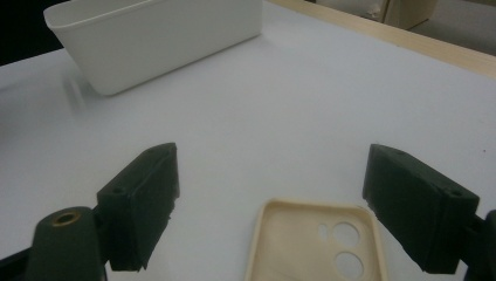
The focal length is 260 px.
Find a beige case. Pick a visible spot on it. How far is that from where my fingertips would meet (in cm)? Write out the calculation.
Where the fingertips would meet: at (267, 155), depth ≈ 11.2 cm
Beige case: at (316, 242), depth ≈ 17.5 cm
Forward = object depth − fingertip depth = 17.5 − 11.2 = 6.3 cm
Right of the fingertips ≈ 3.9 cm
Down from the fingertips ≈ 6.4 cm
Total distance = √(forward² + right² + down²) = √(6.3² + 3.9² + 6.4²) = 9.8 cm
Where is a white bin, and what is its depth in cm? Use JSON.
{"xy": [130, 39], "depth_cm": 29.5}
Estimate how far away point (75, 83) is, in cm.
35.7
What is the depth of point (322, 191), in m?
0.202
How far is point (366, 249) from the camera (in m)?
0.166
